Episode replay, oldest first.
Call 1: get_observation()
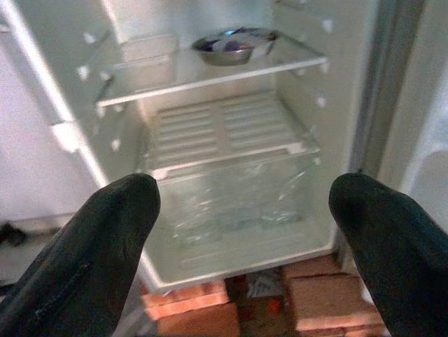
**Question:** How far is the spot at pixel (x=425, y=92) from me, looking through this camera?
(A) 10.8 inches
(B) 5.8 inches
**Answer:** A

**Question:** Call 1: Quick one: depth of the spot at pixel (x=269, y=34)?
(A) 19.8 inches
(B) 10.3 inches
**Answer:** A

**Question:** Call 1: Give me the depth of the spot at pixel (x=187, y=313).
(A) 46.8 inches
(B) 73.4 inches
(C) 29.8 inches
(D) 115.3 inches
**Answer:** C

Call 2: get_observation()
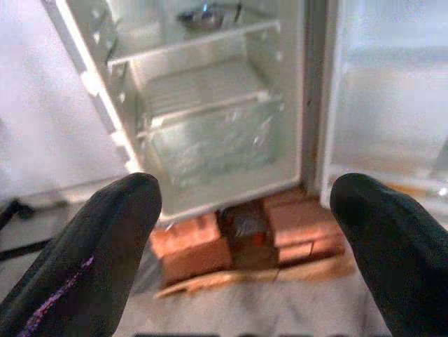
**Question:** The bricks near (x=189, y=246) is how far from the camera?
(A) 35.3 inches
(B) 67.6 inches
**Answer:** A

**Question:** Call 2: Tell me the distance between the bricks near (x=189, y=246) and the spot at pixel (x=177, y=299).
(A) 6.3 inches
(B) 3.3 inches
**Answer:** A

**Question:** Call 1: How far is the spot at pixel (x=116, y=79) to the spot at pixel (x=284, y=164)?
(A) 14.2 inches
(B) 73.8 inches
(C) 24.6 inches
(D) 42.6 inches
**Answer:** A

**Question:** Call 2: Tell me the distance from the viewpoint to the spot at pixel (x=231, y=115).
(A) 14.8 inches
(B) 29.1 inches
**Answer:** B

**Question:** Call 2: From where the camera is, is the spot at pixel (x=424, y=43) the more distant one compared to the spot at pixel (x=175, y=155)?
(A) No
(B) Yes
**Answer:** A

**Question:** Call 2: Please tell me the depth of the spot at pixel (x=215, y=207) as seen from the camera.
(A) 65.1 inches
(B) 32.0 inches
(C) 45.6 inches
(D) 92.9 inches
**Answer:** B

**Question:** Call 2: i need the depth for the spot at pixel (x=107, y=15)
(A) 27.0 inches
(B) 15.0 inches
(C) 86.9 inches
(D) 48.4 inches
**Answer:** A

